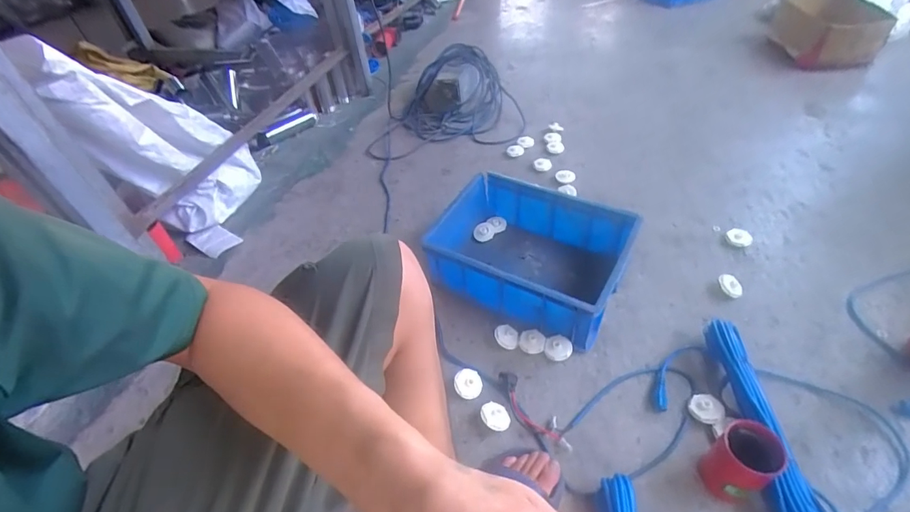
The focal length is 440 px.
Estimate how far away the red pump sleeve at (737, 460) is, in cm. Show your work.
Edges: (709, 492), (772, 431)
Real span ≈ 13.2 cm
Span in pixels = sqrt((772 - 709)^2 + (492 - 431)^2) = 88 px
Distance = focal length * real span / span in pixels = 440 * 13.2 / 88 = 66.0 cm
